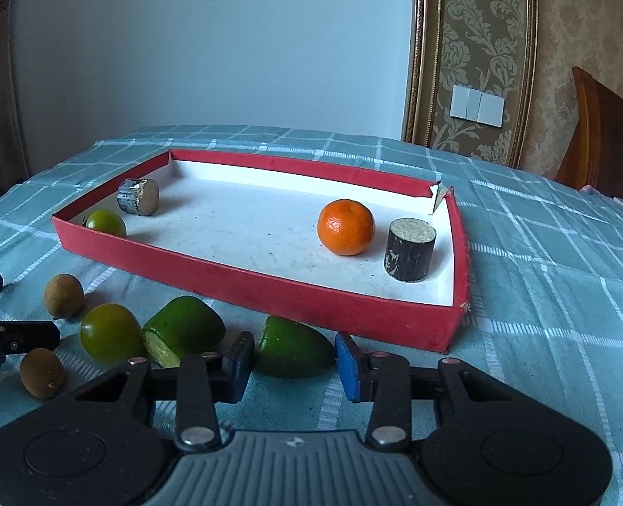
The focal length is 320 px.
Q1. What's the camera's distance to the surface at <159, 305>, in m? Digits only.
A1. 0.191

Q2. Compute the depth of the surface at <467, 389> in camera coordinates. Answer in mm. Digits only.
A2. 78

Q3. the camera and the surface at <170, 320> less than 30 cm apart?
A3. Yes.

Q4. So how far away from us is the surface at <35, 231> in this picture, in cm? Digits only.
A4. 25.8

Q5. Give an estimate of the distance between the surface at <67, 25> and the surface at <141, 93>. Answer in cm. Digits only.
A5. 39.3

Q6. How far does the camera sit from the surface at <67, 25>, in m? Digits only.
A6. 0.592

